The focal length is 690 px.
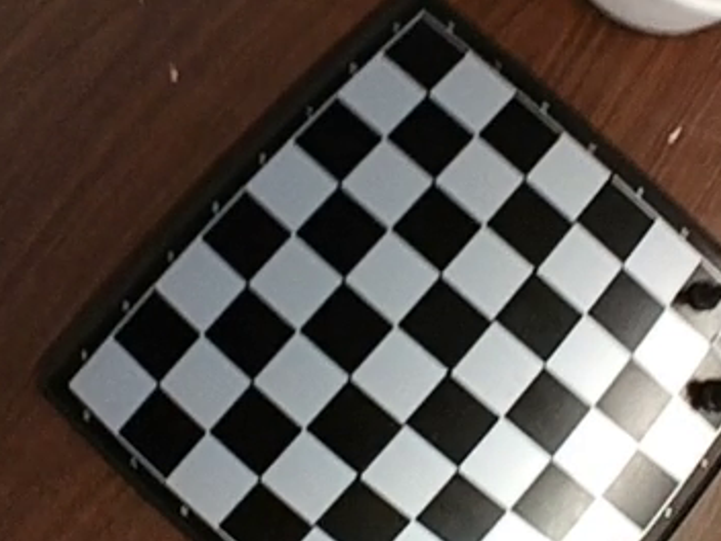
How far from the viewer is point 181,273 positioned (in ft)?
1.03

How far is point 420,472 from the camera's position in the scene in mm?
305

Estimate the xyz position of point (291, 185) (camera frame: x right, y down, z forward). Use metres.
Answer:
(-0.032, -0.039, 0.321)

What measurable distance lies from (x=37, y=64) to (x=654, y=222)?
34.0 cm

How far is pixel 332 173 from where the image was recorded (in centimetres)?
32.2

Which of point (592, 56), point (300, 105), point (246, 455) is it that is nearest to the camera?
point (246, 455)

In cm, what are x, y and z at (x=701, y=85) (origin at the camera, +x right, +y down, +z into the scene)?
(19.3, -10.5, 34.9)

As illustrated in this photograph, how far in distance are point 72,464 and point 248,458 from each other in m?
0.10

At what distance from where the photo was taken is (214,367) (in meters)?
0.31

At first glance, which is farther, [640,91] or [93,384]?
[640,91]

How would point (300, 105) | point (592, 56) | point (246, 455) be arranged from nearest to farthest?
point (246, 455) → point (300, 105) → point (592, 56)

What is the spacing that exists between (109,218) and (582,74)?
0.26m

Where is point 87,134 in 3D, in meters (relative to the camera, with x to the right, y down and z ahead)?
(-0.145, -0.069, 0.340)

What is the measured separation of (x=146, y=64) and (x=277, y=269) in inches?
5.33

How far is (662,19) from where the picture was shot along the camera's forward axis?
0.31 m

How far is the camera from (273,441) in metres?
0.31

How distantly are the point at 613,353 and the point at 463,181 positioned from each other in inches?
4.31

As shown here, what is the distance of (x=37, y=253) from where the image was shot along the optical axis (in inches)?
13.06

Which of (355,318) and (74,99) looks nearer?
(355,318)

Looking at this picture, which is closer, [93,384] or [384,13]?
[93,384]

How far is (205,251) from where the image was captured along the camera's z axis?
316 mm

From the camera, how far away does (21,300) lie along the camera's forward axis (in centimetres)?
32.8

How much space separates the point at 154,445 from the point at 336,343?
0.323 feet
